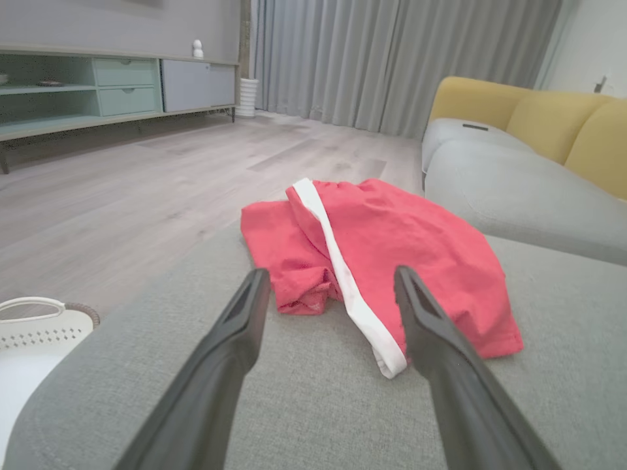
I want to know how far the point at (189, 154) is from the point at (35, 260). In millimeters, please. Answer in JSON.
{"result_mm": 1206}
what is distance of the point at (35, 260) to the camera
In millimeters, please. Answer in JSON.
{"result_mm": 918}
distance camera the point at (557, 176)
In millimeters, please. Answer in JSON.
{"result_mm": 1024}
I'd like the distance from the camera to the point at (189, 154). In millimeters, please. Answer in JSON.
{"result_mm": 1985}
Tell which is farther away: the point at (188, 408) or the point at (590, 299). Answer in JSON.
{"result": "point at (590, 299)"}
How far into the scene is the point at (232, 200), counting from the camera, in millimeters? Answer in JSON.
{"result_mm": 1444}
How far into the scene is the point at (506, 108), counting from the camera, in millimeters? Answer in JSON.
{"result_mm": 2517}
